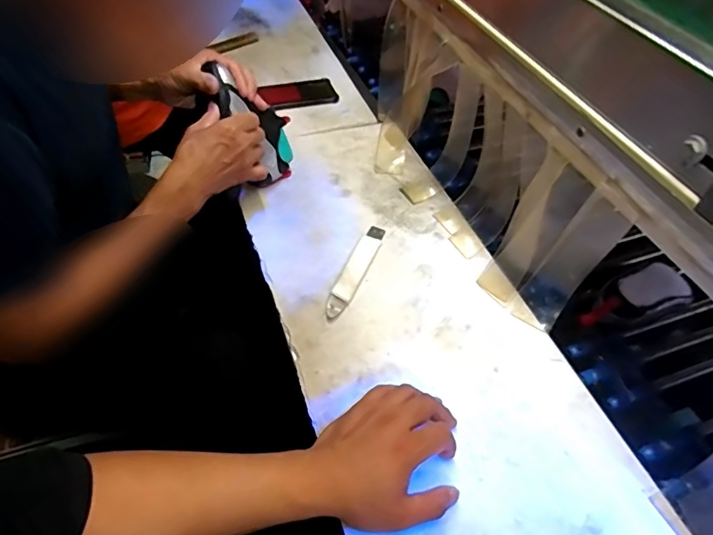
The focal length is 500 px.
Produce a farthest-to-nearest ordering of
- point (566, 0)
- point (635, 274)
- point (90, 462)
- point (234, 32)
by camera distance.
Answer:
1. point (234, 32)
2. point (566, 0)
3. point (635, 274)
4. point (90, 462)

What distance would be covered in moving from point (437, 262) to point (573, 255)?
176 millimetres

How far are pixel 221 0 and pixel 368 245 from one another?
469 millimetres

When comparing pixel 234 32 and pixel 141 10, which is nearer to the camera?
pixel 141 10

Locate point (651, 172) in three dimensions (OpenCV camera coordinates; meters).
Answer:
(0.246, -0.080, 0.422)

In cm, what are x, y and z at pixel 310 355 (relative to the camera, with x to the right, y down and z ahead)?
(-5.2, 10.0, 56.9)

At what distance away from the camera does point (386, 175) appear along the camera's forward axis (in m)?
0.79

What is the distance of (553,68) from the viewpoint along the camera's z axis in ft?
2.98

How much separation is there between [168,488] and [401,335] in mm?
292

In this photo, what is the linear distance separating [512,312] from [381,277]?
0.17 metres

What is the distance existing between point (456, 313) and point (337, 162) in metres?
0.33

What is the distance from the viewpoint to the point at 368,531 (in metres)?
0.44

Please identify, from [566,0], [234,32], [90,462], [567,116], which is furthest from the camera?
[234,32]

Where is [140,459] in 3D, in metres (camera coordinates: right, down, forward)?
(-0.179, 0.159, 0.418)

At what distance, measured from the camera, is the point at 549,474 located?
489 millimetres

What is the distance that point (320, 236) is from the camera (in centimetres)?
69.6

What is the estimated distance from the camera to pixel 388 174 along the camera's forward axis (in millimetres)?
791

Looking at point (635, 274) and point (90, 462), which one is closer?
point (90, 462)

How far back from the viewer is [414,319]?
0.61 meters

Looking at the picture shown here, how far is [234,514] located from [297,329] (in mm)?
221

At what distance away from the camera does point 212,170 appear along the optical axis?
0.61 meters

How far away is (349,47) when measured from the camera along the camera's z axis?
1147 millimetres

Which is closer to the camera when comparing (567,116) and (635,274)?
(567,116)
